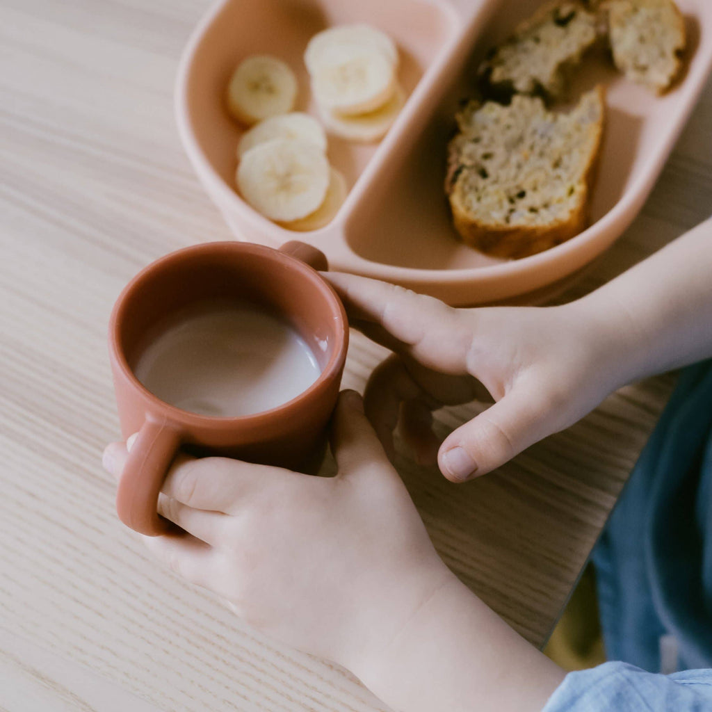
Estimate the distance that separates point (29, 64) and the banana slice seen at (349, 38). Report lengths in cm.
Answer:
Around 13.6 centimeters.
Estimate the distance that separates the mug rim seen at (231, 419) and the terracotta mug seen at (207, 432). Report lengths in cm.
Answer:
Around 0.7 centimeters.
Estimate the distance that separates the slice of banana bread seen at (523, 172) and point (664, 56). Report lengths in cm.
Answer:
Around 8.3 centimeters.
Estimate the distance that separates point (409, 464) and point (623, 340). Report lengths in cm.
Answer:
Around 7.9 centimeters.
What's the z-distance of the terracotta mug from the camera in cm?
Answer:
Around 28.8 centimeters.
